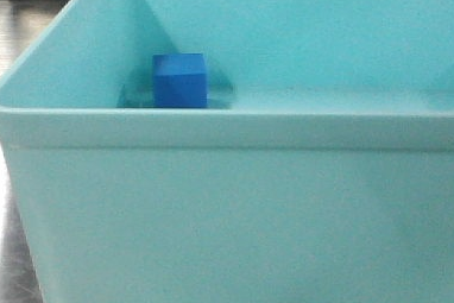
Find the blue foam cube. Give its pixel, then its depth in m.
(181, 80), 0.376 m
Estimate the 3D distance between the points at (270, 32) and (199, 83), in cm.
7.5
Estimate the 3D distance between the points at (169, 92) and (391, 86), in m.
0.167
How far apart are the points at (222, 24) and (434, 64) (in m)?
0.157
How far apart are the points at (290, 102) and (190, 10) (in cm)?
9.7
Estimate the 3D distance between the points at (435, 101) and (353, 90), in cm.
5.8
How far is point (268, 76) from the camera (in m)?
0.433
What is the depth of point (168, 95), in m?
0.380
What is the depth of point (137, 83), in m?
0.434
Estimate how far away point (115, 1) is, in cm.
41.2
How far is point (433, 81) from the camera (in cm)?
43.0
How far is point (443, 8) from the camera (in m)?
0.412
